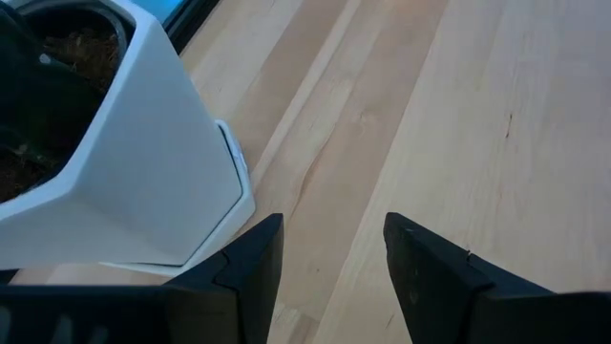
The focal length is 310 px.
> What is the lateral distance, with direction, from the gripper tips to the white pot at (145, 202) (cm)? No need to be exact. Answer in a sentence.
Compared with the fingertips, the white pot sits off to the side by 8 cm left.
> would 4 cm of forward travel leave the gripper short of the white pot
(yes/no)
no
